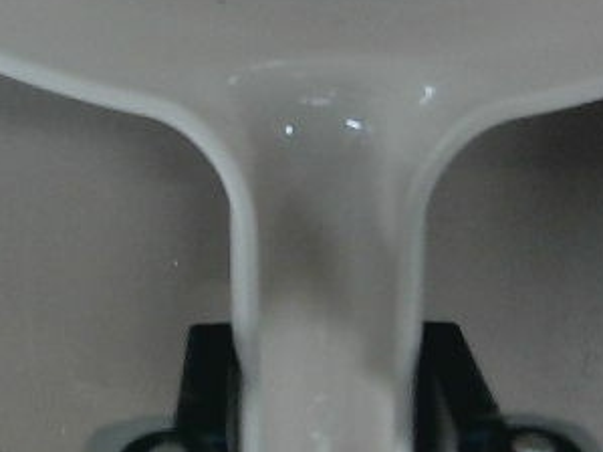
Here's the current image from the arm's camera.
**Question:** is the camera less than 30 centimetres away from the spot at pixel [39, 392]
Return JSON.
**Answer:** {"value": true}

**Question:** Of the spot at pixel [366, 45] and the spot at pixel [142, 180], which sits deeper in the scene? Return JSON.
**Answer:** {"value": "spot at pixel [142, 180]"}

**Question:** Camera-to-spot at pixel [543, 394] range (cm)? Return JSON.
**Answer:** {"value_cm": 23.2}

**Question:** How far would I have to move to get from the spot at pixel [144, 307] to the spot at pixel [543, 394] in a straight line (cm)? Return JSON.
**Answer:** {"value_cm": 9.9}

